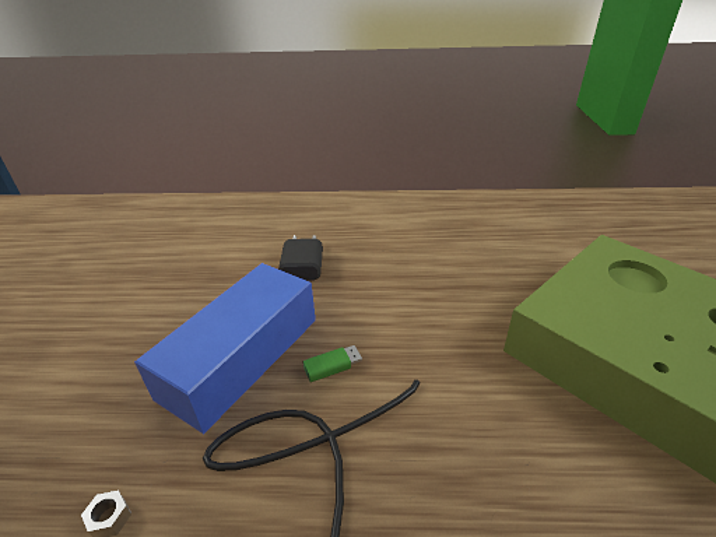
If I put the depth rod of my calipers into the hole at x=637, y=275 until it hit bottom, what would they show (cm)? 0.7
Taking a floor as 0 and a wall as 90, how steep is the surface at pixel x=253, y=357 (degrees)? 90
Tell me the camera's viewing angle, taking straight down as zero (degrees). 52
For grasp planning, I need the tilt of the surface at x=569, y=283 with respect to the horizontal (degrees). 0
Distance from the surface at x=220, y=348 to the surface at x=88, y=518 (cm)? 10.9
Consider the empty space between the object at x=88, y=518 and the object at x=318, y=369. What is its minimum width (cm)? 12.5
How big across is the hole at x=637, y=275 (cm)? 3.9
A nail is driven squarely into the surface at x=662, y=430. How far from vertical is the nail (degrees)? 90
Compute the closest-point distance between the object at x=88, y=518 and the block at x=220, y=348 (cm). 5.2
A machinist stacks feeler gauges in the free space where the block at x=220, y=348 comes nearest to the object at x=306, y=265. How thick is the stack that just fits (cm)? 2.5
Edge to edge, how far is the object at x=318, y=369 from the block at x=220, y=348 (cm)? 2.1
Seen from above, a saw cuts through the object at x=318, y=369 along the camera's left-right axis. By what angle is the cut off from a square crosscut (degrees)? 68
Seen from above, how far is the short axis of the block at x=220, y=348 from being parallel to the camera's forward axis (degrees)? 58
